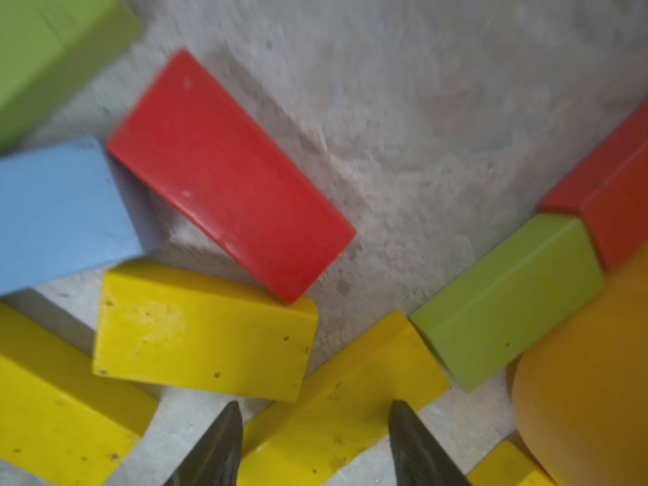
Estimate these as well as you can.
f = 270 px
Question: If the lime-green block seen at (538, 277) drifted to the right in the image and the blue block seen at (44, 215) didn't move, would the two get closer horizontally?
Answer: no

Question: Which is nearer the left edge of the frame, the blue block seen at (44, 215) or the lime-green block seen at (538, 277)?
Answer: the blue block

